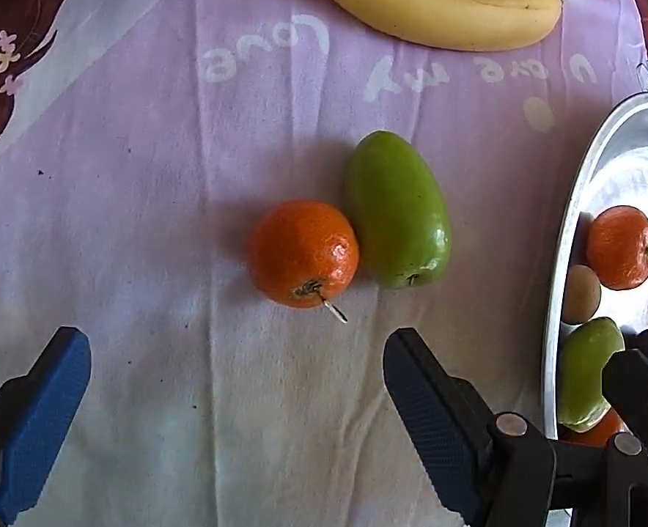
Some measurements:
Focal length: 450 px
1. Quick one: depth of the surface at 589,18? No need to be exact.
The surface at 589,18 sits about 9 in away.
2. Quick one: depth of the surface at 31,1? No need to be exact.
The surface at 31,1 sits about 6 in away.
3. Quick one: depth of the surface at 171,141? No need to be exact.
The surface at 171,141 sits about 6 in away.
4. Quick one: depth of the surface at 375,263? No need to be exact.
The surface at 375,263 sits about 6 in away.
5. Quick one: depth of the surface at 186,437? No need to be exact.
The surface at 186,437 sits about 6 in away.
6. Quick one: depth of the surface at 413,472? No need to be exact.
The surface at 413,472 sits about 7 in away.
